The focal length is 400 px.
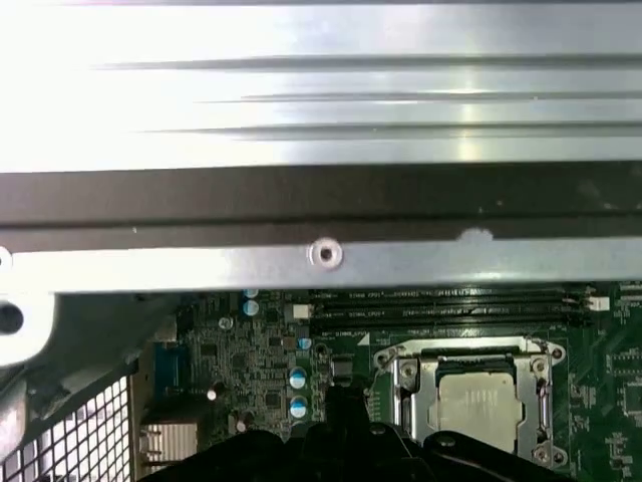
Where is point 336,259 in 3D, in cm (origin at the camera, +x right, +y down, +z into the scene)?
(0.3, 0.2, 6.1)

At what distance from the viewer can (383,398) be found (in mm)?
211

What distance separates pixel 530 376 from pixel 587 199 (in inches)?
7.01

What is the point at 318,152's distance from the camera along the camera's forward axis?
23.1 centimetres

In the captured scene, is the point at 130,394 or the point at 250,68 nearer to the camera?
the point at 130,394

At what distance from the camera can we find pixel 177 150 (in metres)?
0.23

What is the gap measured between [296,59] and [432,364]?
0.18 metres

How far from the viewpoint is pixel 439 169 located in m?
0.06

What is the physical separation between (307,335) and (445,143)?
5.38 inches

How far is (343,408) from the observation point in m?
0.13

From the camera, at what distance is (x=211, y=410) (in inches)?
8.21

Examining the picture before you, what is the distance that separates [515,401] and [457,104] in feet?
0.54

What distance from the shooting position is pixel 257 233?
60mm

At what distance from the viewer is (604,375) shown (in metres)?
0.21

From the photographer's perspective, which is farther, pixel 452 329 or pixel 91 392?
pixel 452 329

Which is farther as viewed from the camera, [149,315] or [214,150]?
[214,150]

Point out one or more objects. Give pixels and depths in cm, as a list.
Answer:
- pale square (484, 398): 20.4 cm

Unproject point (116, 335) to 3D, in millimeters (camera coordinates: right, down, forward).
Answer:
(-61, 27, 119)
